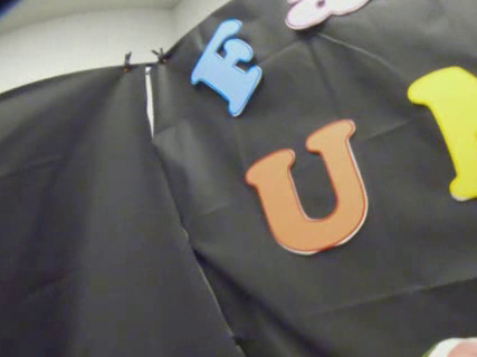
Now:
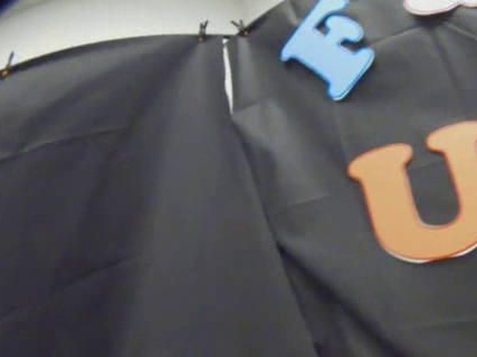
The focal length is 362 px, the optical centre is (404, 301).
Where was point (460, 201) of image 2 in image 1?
[337, 194]
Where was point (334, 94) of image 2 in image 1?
[233, 110]
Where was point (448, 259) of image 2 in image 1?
[333, 248]
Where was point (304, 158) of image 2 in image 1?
[211, 171]
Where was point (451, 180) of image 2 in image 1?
[328, 176]
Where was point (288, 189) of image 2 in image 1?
[199, 200]
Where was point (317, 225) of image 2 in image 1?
[225, 230]
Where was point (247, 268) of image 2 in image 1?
[170, 274]
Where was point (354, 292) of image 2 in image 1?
[261, 287]
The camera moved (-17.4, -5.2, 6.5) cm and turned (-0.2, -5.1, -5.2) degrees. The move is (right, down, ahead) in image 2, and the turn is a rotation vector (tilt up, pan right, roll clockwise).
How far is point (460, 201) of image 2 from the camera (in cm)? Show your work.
Same point in image 1: (337, 194)
Lens distortion: too large to triangulate
Depth by eye ~ 71.2 cm
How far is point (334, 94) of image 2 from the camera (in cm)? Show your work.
Same point in image 1: (233, 110)
Lens distortion: too large to triangulate
Depth by eye ~ 73.3 cm
